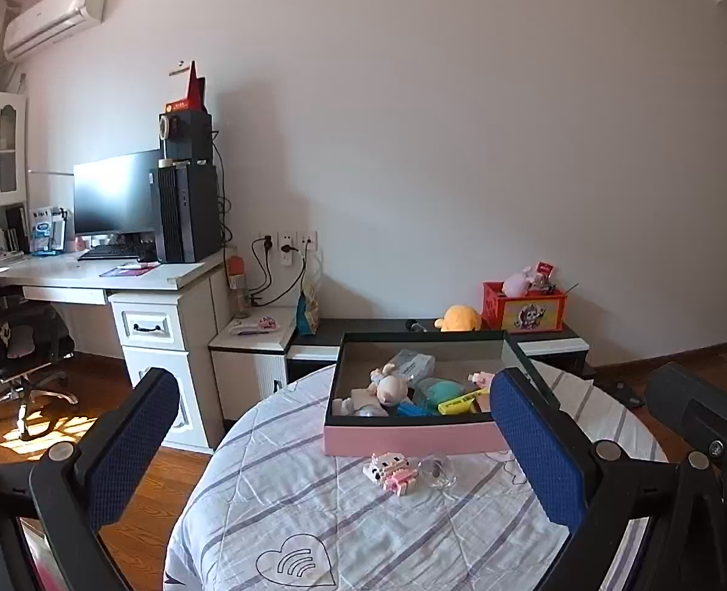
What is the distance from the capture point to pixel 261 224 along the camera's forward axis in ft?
5.11

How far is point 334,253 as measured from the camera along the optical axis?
1.59 meters

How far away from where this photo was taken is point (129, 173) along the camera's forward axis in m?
1.34

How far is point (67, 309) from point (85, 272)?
2.948 ft

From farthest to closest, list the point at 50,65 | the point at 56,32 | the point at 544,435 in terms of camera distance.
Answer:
the point at 50,65
the point at 56,32
the point at 544,435

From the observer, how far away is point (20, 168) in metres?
1.45

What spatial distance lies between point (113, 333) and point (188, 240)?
3.344 feet

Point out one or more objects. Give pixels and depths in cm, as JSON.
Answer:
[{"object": "desk", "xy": [95, 276], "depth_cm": 112.8}, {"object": "striped cloth", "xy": [340, 543], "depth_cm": 28.6}]

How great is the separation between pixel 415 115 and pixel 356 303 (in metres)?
0.84

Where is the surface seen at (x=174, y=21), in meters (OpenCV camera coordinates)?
(-0.892, -1.315, 1.284)

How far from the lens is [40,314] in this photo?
1.17m

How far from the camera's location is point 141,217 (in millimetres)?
1397

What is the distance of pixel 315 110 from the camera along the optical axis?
1421mm

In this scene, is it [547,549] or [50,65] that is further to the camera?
[50,65]

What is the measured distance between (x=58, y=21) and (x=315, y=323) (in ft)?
7.12

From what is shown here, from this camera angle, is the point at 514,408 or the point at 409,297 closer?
the point at 514,408

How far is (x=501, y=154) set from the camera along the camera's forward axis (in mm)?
1453

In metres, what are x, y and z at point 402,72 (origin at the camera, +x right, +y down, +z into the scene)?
(0.181, -0.923, 1.368)
